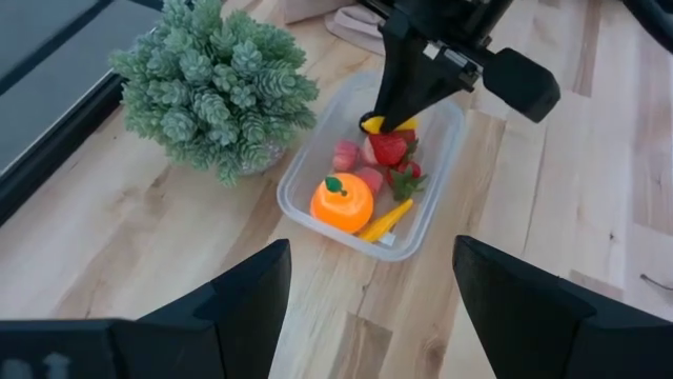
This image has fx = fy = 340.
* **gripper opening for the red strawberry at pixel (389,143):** 0.031 m
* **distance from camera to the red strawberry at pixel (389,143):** 0.308 m
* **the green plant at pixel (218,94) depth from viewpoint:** 0.240 m
